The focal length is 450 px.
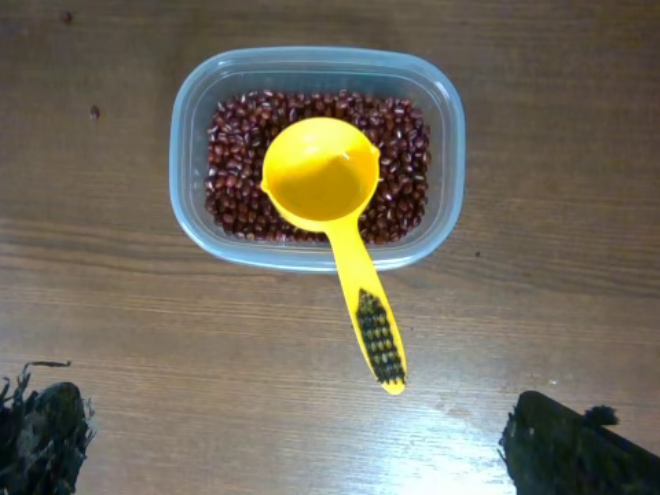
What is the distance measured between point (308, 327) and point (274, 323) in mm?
25

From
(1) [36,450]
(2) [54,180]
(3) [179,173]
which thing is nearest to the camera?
(1) [36,450]

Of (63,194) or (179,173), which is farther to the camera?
(63,194)

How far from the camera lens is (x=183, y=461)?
31.5cm

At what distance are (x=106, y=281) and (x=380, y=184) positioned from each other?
204 millimetres

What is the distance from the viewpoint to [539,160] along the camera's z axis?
0.32m

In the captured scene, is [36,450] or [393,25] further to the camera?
[393,25]

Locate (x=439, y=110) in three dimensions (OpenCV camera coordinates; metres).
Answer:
(0.061, -0.077, 0.253)

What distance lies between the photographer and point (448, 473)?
12.72 inches

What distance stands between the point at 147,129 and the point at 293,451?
0.25 meters

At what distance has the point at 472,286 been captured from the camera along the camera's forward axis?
32.2 centimetres

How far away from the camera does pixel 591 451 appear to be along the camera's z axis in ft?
0.24

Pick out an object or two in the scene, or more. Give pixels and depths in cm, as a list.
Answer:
- scoop [322, 172]: 25.8 cm

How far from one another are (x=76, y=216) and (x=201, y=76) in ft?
0.49

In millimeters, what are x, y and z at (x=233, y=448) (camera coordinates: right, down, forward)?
(-70, 145, 316)

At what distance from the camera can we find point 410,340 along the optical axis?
320 mm

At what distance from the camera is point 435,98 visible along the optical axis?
0.25m

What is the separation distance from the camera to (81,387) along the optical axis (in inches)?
12.24
